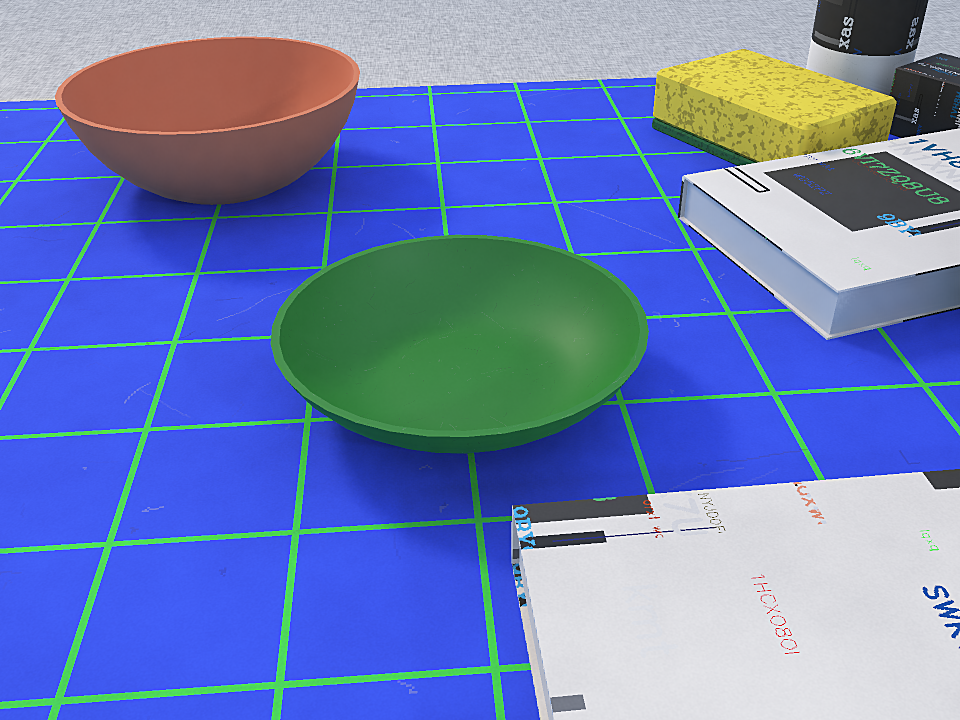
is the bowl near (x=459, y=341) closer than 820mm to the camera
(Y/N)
Y
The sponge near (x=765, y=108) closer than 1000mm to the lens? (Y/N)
Y
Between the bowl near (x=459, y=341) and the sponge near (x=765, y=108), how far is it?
233mm
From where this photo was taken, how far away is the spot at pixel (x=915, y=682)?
227mm
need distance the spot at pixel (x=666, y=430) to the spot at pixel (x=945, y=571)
108mm
